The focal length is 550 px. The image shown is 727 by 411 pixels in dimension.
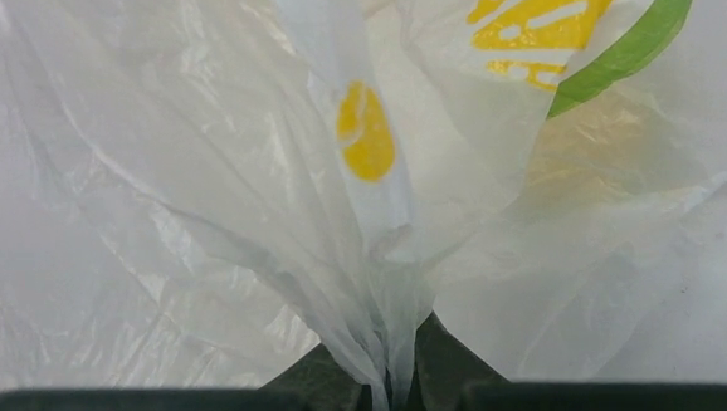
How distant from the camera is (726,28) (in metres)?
0.177

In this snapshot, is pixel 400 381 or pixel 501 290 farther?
pixel 501 290

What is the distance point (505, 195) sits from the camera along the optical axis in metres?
0.195

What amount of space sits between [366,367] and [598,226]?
0.429 ft

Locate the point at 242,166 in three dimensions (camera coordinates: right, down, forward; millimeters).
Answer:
(-50, -16, 231)

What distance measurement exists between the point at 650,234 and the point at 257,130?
0.155m

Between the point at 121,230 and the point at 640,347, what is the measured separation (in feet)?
0.723

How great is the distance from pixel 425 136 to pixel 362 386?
0.439ft

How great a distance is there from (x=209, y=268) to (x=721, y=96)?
0.682ft

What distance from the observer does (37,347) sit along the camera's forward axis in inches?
9.96

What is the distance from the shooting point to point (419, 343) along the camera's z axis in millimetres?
97

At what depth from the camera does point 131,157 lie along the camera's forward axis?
0.245 meters

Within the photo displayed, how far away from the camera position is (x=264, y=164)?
0.227 m

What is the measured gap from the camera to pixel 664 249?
0.593ft

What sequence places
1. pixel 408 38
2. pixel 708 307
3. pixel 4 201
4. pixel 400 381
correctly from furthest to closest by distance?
pixel 4 201 > pixel 408 38 > pixel 708 307 > pixel 400 381

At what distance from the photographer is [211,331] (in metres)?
0.242

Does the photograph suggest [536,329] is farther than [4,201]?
No

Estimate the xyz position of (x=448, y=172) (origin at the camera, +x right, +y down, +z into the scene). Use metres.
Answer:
(0.031, -0.012, 0.196)

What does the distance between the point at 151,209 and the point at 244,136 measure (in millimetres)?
57

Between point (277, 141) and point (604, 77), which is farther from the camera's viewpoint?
point (277, 141)

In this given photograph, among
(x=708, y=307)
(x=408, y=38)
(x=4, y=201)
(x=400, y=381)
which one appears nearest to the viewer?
(x=400, y=381)

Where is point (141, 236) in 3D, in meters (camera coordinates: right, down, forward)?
(-0.099, 0.014, 0.251)

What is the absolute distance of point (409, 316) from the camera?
0.369 ft
